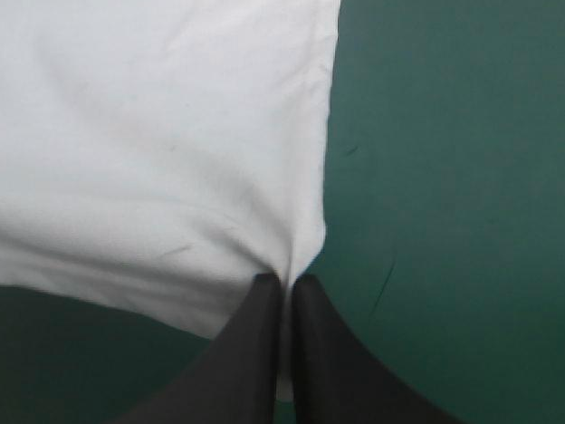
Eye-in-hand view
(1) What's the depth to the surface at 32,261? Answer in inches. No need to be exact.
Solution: About 9 inches
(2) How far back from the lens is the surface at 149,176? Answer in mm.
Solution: About 224 millimetres
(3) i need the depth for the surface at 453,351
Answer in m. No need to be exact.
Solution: About 0.26 metres
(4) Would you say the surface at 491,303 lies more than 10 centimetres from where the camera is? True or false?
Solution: True
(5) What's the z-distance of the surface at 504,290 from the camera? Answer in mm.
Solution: About 256 millimetres
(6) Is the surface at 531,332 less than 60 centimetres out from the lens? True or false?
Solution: True
